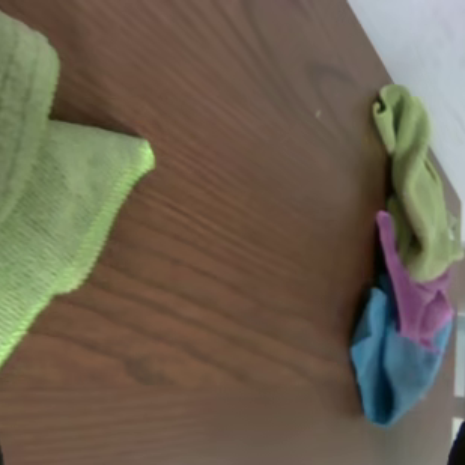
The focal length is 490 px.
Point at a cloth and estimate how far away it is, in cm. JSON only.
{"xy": [429, 227], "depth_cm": 52.7}
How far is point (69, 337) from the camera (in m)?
0.20
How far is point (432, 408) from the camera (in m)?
0.75
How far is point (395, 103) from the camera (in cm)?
53.3
